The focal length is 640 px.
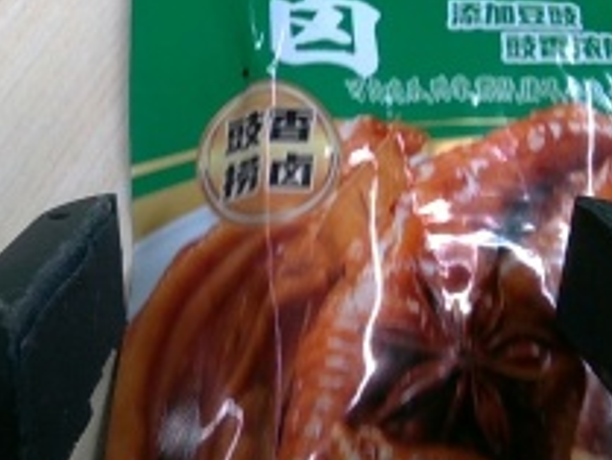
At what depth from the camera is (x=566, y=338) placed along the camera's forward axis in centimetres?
8.8

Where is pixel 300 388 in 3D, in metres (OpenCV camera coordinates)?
(-0.001, 0.023, 0.093)

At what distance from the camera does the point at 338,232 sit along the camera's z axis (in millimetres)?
101

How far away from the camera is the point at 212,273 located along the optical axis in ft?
0.331

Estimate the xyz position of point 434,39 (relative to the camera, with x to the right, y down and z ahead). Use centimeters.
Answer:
(2.3, -3.5, 11.5)

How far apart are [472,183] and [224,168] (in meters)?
0.042

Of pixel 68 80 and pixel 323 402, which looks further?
pixel 68 80

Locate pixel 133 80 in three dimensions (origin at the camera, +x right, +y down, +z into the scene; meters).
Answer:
(-0.033, -0.028, 0.119)

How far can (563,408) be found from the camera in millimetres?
86

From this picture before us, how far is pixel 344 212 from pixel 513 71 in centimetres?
4.2

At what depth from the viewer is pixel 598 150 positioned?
0.112 meters

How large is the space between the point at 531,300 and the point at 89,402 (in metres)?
0.061

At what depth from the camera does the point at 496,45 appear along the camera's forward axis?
116 millimetres

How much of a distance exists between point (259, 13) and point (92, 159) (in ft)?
0.135

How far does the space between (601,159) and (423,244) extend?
38mm

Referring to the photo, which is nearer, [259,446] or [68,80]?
[259,446]

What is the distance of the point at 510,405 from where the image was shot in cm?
9.6

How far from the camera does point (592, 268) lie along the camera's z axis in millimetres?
84

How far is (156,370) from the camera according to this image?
92mm
